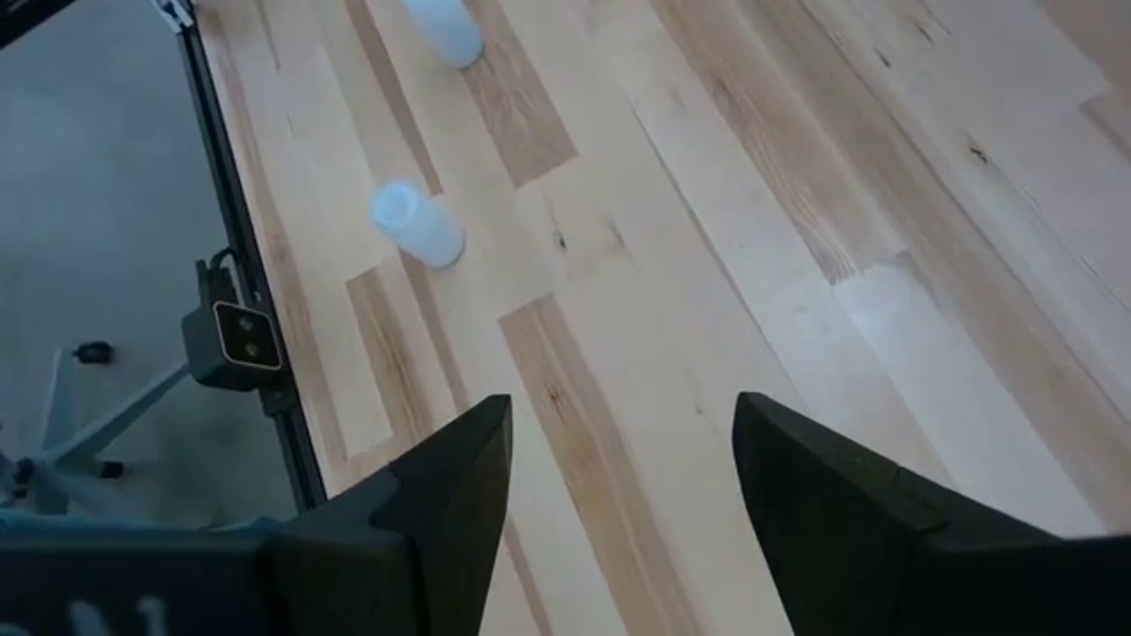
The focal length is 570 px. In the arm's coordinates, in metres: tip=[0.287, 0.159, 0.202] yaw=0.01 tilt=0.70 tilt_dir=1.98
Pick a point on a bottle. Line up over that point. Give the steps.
Bottle: at (414, 221)
Where the gripper would land: (713, 460)
Gap right in the image ≈ -0.148 m
Gap up in the image ≈ 0.127 m
Image right, in the arm's axes = (cos(yaw), sin(yaw)) = (cos(0.01), sin(0.01)) = (1.000, 0.010)
Image up, in the arm's axes = (-sin(yaw), cos(yaw)) = (-0.010, 1.000)
Move = gap right × image right + gap up × image up = -0.148 × (1.000, 0.010) + 0.127 × (-0.010, 1.000) = (-0.149, 0.126) m
Target = tip + move = (0.287, 0.159) + (-0.149, 0.126) = (0.138, 0.285) m
Length of the move = √((-0.149)² + 0.126²) = 0.195 m
Already lined up (within 0.02 m)? 0.195 ≥ 0.02, so no
